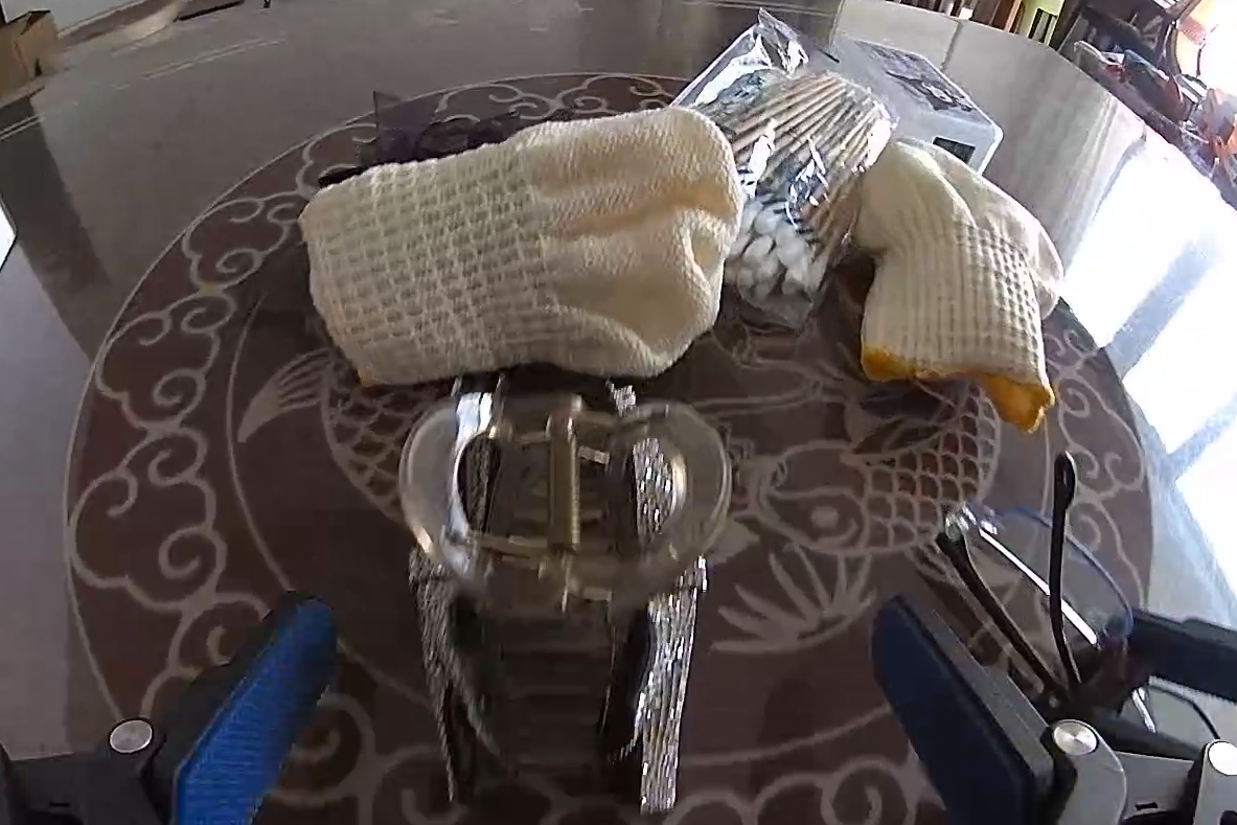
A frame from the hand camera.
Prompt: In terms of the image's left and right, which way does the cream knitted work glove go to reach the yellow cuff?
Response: Right.

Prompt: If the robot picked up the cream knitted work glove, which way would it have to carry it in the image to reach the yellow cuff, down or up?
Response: Down.

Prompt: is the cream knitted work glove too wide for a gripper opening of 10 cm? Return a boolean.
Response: False

